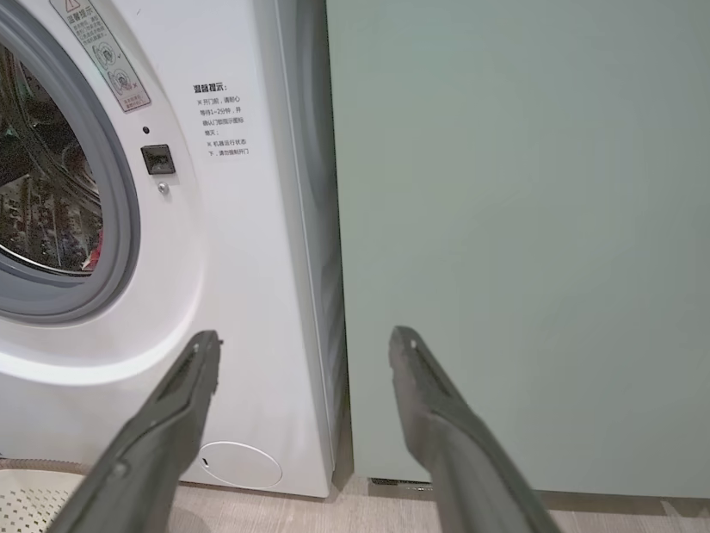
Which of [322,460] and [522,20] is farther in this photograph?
[322,460]

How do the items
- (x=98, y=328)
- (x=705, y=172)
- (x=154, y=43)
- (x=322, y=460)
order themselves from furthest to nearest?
(x=322, y=460) → (x=98, y=328) → (x=705, y=172) → (x=154, y=43)

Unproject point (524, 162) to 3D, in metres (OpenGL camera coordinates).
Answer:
(0.108, 0.067, -0.287)

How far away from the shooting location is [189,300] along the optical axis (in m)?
0.372

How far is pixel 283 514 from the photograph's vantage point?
55.1cm

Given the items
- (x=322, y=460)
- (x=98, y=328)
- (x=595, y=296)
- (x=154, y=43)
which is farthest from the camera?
(x=322, y=460)

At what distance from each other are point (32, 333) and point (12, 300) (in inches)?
1.80

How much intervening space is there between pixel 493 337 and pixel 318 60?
260 mm

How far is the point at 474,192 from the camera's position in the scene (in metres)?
0.300

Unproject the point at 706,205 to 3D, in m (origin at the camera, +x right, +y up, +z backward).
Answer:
(0.231, 0.040, -0.300)

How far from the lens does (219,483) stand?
1.800ft

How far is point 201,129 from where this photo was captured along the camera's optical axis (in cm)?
27.2

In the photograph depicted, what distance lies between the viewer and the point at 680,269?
0.328m

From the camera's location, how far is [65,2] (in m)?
0.245

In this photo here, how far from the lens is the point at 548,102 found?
267mm

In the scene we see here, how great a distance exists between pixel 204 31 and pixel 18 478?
564mm

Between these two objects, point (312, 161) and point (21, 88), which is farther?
point (21, 88)

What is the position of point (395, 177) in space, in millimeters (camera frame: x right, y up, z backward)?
(27, 60, -296)

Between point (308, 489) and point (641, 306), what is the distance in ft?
1.390

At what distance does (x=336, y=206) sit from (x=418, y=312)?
0.369 feet

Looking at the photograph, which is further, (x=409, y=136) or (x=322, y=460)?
(x=322, y=460)

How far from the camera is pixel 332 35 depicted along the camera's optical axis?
0.248 metres

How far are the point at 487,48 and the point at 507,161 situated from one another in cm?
7.1
